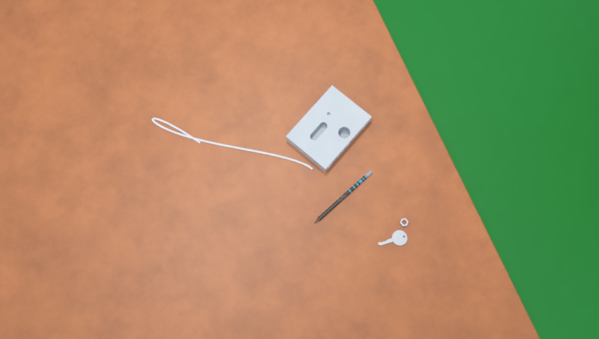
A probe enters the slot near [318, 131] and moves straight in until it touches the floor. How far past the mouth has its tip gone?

1.7 centimeters

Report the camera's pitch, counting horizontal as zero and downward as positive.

76°

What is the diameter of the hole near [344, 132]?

2.2 centimeters

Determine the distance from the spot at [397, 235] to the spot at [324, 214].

13.3 centimeters

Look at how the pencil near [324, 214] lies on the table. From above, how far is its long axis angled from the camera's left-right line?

42°

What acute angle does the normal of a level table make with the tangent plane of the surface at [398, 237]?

90°

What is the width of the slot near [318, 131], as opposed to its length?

1.5 centimeters

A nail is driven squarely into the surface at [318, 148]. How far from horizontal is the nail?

90°

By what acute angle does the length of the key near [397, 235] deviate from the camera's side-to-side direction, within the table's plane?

33°

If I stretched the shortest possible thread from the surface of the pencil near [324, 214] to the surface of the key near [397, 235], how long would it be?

9.7 centimeters

